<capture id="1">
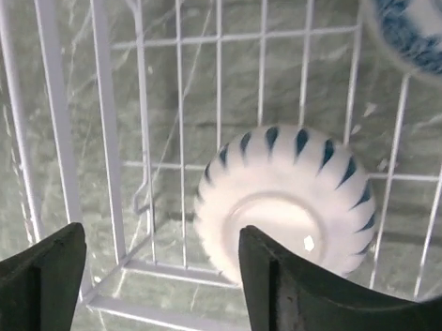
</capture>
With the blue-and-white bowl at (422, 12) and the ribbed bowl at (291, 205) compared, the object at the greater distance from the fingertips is the blue-and-white bowl.
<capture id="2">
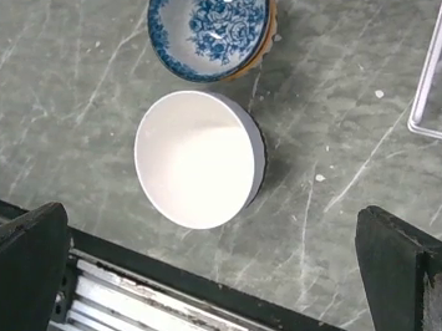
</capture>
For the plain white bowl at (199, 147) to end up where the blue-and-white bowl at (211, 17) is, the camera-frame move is 0 inches to the right, 5 inches up and 1 inch forward.
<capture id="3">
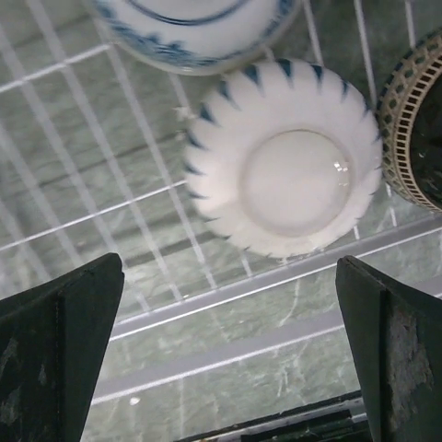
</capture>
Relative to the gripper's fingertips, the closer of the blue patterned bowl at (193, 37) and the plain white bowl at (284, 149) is the plain white bowl.
